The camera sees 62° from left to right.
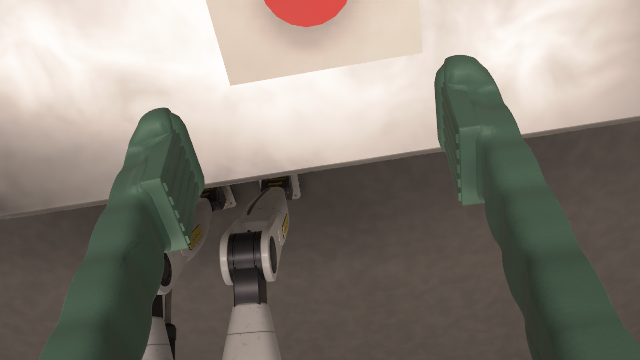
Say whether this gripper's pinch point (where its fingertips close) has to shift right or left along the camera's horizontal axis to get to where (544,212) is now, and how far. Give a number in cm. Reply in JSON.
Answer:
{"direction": "right", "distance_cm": 4.7}

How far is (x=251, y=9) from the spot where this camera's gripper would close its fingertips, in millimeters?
158

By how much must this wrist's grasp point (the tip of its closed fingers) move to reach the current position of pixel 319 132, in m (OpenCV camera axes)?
(0.002, -0.017, 0.201)

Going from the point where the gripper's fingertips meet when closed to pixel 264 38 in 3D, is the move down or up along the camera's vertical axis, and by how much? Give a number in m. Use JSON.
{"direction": "up", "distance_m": 0.067}

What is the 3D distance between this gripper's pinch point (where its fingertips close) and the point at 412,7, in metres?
0.164

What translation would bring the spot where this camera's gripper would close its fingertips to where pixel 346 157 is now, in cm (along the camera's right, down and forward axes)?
(2.2, 0.0, 21.2)

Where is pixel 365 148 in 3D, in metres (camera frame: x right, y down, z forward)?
(0.033, -0.023, 0.384)

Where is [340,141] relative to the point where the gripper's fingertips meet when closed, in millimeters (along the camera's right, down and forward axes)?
(17, -11, 205)

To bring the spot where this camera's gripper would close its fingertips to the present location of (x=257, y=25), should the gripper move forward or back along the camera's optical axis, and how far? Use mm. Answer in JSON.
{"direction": "forward", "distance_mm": 135}

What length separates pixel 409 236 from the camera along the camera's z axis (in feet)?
5.179

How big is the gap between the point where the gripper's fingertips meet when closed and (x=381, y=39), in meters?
0.160

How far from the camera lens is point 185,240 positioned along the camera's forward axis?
0.504 feet

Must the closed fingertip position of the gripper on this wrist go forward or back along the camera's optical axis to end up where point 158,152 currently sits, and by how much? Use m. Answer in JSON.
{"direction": "back", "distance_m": 0.021}

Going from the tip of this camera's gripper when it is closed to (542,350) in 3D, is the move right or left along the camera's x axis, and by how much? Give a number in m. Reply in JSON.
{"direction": "right", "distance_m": 0.041}

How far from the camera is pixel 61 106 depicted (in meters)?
0.365

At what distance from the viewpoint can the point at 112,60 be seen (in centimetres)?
34.7

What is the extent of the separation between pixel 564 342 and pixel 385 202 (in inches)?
56.60

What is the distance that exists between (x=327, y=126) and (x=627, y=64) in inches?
8.02

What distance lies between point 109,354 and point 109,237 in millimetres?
32

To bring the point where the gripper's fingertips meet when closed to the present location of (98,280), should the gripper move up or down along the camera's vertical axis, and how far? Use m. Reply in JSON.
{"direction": "down", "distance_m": 0.038}
